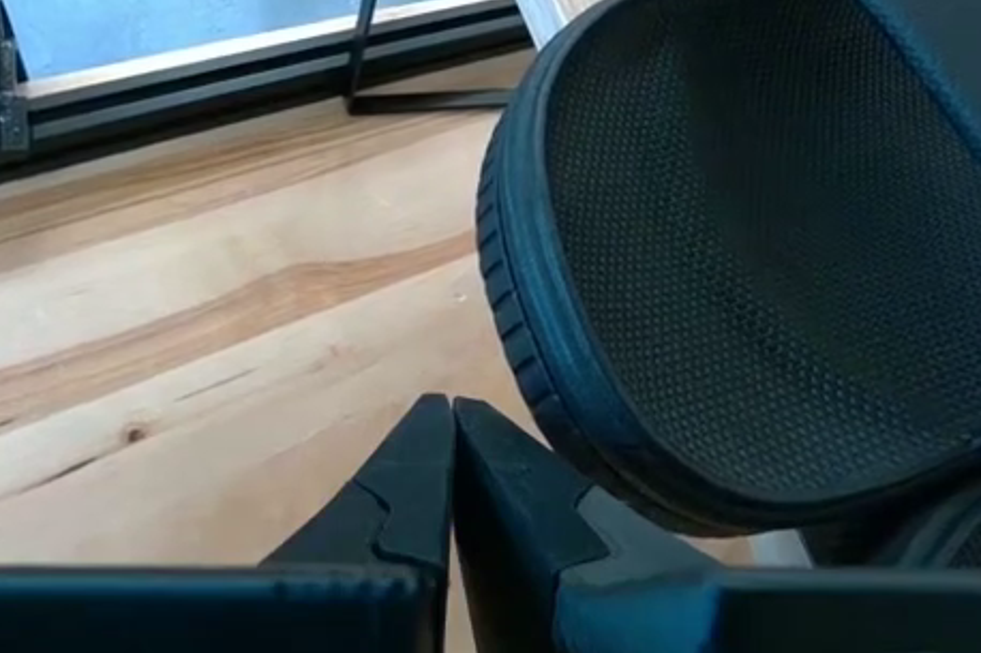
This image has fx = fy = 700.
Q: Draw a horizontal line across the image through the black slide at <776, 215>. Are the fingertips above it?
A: no
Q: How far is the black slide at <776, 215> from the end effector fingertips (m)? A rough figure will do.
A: 0.06 m
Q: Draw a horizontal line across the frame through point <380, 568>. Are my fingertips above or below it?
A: above
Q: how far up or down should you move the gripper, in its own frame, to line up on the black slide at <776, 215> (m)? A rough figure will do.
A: 0.03 m up
